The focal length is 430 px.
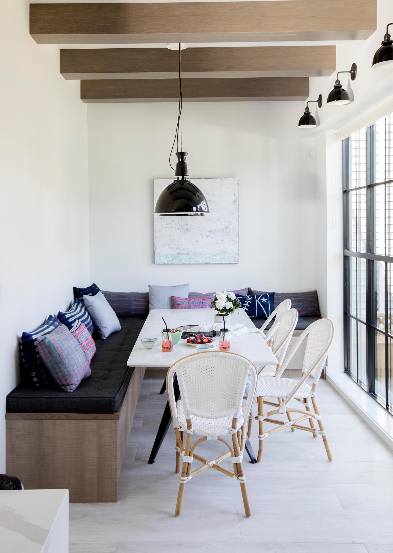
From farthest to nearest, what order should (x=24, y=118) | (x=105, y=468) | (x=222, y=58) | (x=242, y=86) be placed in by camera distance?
(x=242, y=86), (x=222, y=58), (x=24, y=118), (x=105, y=468)

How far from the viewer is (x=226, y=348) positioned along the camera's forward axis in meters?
2.80

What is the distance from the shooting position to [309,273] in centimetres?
549

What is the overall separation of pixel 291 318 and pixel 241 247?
2.19 metres

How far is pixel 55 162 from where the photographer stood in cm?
393

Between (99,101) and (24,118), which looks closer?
(24,118)

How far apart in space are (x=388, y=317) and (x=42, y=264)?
2.87 m

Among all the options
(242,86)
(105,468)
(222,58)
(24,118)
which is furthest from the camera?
(242,86)

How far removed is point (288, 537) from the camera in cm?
223

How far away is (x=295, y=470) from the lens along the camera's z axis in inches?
115

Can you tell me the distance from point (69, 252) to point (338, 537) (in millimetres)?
3394

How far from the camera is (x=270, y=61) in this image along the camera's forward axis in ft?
12.6

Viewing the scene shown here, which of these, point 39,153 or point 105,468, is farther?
point 39,153

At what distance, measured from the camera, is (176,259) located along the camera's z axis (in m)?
5.45

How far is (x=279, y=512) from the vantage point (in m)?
2.45

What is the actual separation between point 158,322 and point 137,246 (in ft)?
6.06

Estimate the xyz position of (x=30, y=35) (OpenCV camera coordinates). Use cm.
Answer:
(-120, -173, 313)

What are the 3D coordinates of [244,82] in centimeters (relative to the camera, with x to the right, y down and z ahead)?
(51, -207, 465)

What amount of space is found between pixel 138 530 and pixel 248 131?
4.51 meters

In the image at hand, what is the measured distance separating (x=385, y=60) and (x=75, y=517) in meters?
3.18

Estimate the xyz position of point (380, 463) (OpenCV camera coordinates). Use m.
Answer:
(1.26, 1.28, 2.98)

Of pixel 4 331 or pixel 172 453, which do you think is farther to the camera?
pixel 172 453

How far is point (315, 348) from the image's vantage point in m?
3.10
